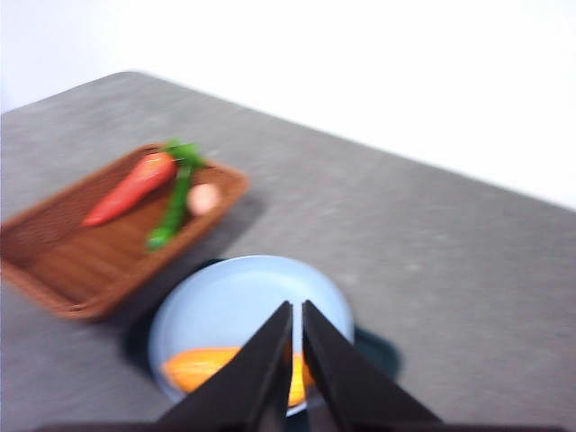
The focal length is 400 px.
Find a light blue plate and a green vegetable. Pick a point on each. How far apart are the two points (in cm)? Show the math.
Light blue plate: pixel (222, 303), depth ≈ 47.1 cm
Green vegetable: pixel (173, 220), depth ≈ 52.0 cm
Gap in the image plane ≈ 12.1 cm
Depth gap = 52.0 - 47.1 = 4.9 cm
Total distance = √(gap in the image plane² + depth gap²) = √(12.1² + 4.9²) = 13.1 cm
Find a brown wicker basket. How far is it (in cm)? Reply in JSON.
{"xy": [78, 270], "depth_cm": 48.3}
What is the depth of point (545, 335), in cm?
46.9
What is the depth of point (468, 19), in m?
0.59
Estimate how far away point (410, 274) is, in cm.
53.3
